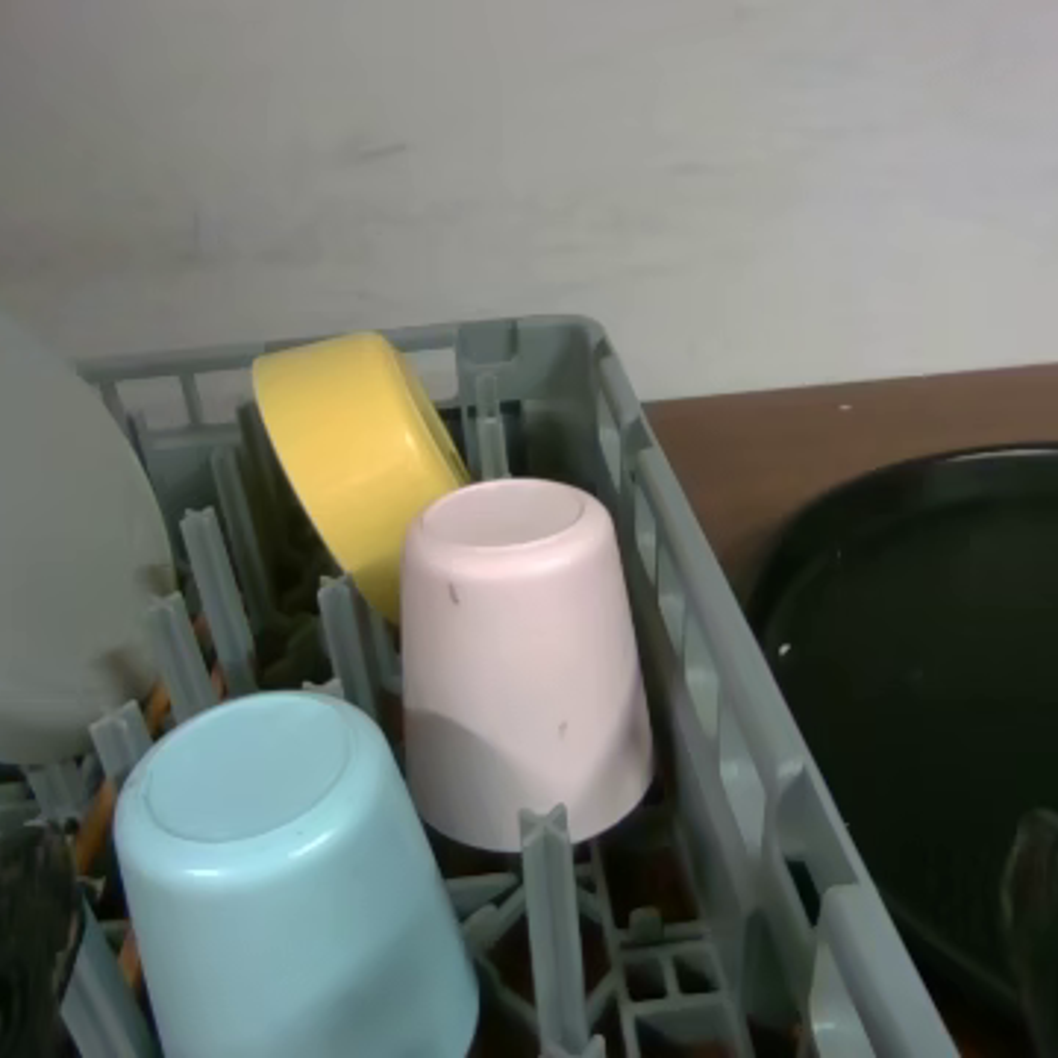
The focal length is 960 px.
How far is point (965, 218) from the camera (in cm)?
58.9
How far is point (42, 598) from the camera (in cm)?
30.0
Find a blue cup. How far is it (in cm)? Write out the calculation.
Location: (283, 865)
Edge pixels: (133, 930), (432, 857)
Span in pixels = √((432 - 133)² + (930 - 857)²) = 308 px
Actual span ≈ 6.1 cm
Depth = focal length × actual span / span in pixels = 960 × 6.1 / 308 = 19.0 cm
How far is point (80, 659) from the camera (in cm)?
30.5
